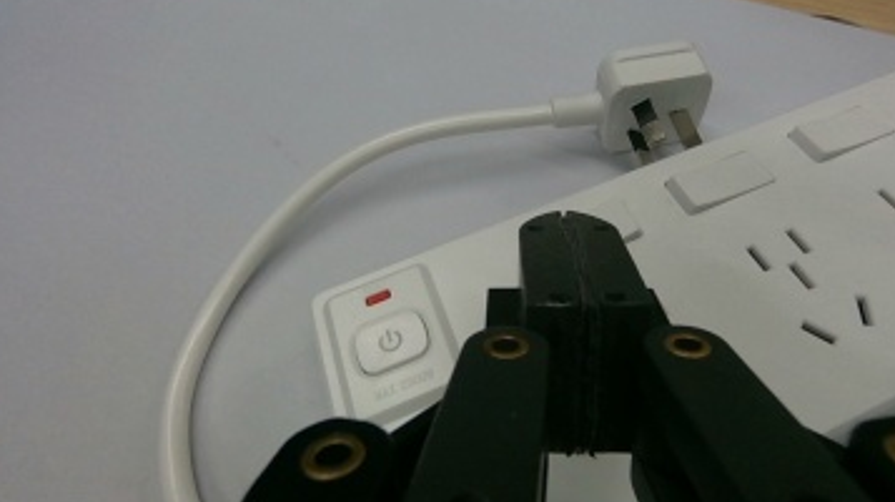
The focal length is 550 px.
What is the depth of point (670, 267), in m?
0.144
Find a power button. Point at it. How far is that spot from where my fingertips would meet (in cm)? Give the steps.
Where the fingertips would meet: at (560, 265), depth ≈ 11.2 cm
Power button: at (392, 342), depth ≈ 13.5 cm
Forward = object depth − fingertip depth = 13.5 − 11.2 = 2.3 cm
Right of the fingertips ≈ -4.0 cm
Down from the fingertips ≈ 2.1 cm
Straight-line distance = √(forward² + right² + down²) = √(2.3² + (-4.0)² + 2.1²) = 5.1 cm
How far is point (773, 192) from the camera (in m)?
0.156
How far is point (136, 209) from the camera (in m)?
0.208
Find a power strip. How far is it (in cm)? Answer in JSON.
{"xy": [838, 237], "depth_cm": 14.5}
